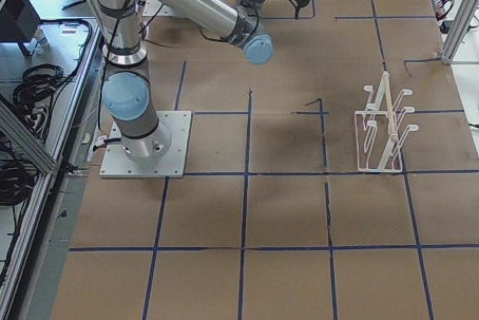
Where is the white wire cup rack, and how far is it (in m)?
(377, 149), 1.202 m
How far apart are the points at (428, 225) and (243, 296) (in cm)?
54.6
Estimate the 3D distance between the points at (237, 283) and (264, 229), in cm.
16.6
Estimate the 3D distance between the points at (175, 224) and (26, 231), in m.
1.14
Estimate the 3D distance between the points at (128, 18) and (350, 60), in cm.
77.5
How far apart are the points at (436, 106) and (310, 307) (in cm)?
79.7
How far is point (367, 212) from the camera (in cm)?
111.3
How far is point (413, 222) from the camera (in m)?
1.09
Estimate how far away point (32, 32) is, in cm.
230.9
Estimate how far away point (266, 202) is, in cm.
113.4
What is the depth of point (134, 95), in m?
1.03
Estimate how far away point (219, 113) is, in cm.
130.0
